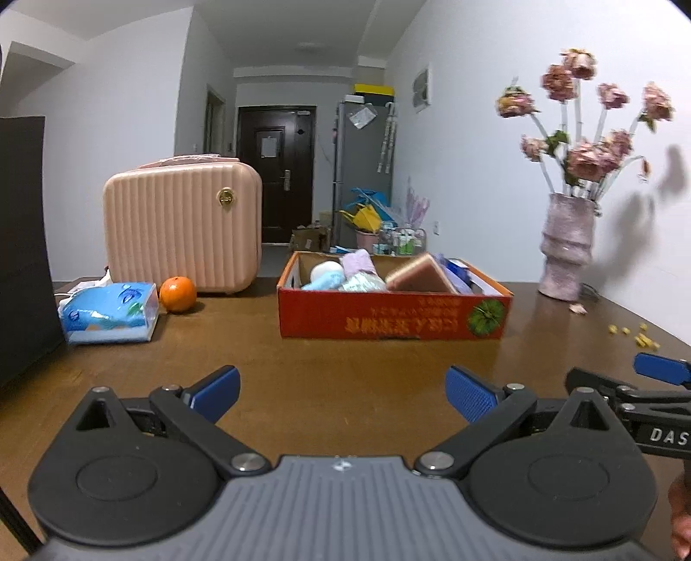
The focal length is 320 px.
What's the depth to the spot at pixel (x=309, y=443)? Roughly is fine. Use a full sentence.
From where the picture was taken, the spot at pixel (x=309, y=443) is about 24 centimetres away.
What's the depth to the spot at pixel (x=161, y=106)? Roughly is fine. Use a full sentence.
From where the picture was taken, the spot at pixel (x=161, y=106) is about 210 centimetres away.
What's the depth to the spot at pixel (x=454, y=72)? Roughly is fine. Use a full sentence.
From where the picture was taken, the spot at pixel (x=454, y=72) is about 150 centimetres away.
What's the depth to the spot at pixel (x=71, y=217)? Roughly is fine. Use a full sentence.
From where the picture was taken, the spot at pixel (x=71, y=217) is about 223 centimetres away.
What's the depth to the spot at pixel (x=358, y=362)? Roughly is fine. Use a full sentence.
From where the picture was taken, the spot at pixel (x=358, y=362) is about 37 centimetres away.
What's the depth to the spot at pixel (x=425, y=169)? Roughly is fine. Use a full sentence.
From where the picture was taken, the spot at pixel (x=425, y=169) is about 212 centimetres away.
